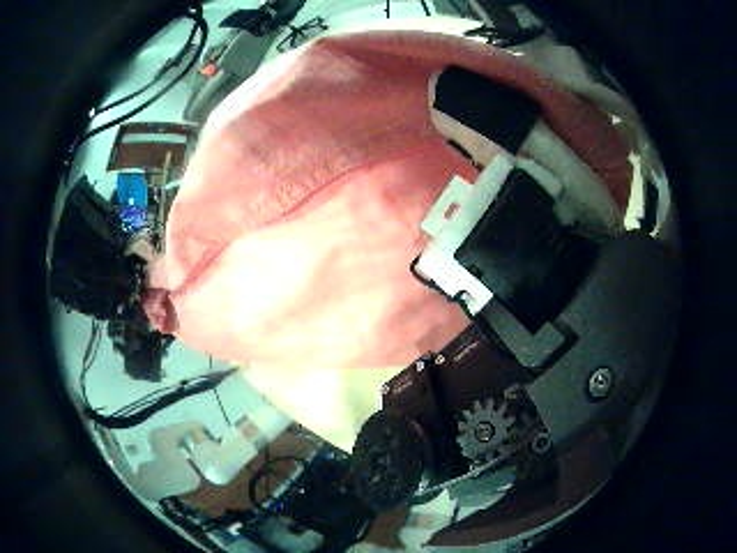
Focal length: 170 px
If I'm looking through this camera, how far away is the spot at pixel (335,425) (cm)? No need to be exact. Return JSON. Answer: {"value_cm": 25}
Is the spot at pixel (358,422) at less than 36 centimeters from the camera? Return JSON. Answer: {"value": true}
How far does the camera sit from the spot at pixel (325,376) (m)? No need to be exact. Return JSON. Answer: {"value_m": 0.22}
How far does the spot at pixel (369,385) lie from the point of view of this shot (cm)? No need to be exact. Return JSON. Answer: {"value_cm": 19}
